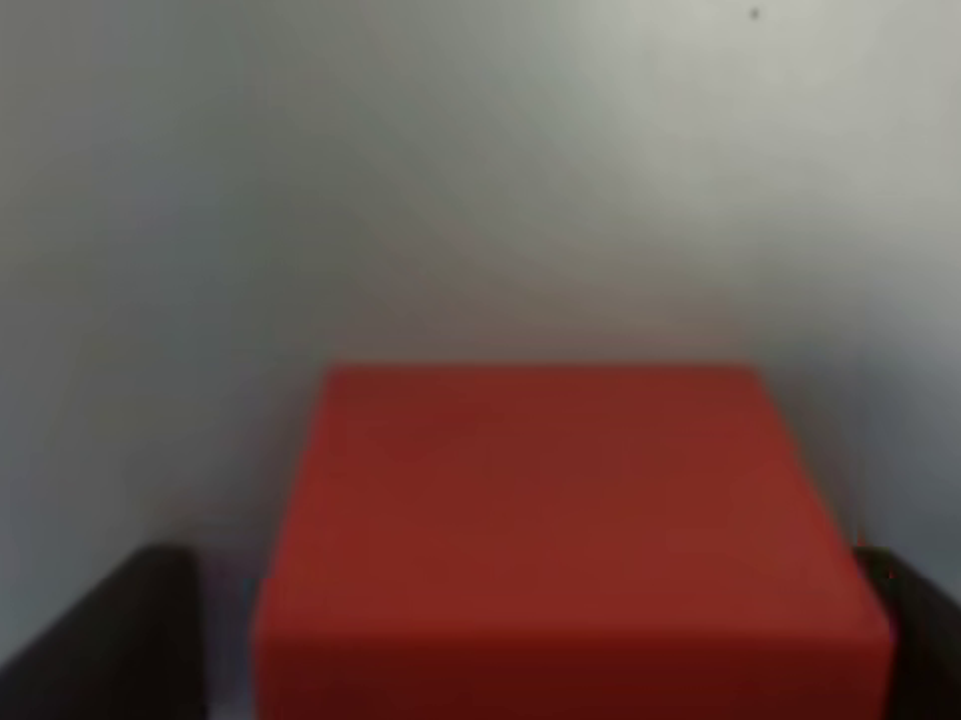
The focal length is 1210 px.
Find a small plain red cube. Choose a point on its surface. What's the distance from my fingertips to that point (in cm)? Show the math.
Where the fingertips would meet: at (518, 593), depth ~ 12.4 cm
Small plain red cube: at (563, 551), depth ~ 8.7 cm
Forward = object depth - fingertip depth = 8.7 - 12.4 = -3.7 cm
Right of the fingertips ~ 0.2 cm
Down from the fingertips ~ -1.2 cm
Straight-line distance = sqrt(forward**2 + right**2 + down**2) = sqrt((-3.7)**2 + 0.2**2 + (-1.2)**2) = 3.9 cm
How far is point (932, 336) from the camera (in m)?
0.117
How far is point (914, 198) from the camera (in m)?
0.111
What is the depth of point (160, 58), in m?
0.106
